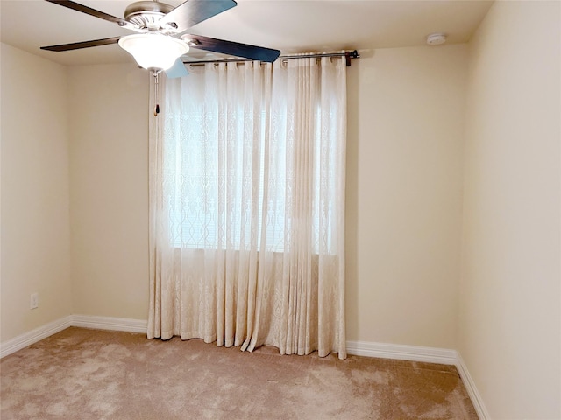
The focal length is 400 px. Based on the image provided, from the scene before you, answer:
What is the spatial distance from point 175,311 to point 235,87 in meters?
1.99

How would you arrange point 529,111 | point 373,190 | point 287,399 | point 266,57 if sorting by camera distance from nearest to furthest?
point 529,111
point 266,57
point 287,399
point 373,190

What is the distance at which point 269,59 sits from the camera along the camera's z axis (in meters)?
2.12

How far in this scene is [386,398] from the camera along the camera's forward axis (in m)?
2.53

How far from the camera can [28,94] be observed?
3260mm

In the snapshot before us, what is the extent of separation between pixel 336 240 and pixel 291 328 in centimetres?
80

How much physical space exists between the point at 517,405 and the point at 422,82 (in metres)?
2.20

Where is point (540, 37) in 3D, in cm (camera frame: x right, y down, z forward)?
(106, -70, 161)

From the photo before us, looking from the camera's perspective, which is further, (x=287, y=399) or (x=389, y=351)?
(x=389, y=351)

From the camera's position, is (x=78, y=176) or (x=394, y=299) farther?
(x=78, y=176)

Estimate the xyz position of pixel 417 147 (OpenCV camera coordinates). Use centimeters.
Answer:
(104, -48, 301)

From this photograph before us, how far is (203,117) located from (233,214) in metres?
0.85

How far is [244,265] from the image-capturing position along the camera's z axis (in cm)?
325

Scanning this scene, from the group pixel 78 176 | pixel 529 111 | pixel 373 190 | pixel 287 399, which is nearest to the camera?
pixel 529 111

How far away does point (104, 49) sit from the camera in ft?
10.2

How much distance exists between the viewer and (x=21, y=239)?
3244 millimetres

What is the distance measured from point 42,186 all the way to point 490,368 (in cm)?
360

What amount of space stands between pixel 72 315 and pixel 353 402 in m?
2.77

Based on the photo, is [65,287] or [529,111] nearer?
[529,111]

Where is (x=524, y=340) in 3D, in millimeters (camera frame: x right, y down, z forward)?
(1055, 566, 1709)

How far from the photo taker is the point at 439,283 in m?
3.04

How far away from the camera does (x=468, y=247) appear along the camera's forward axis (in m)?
2.77

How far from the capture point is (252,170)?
3.19m
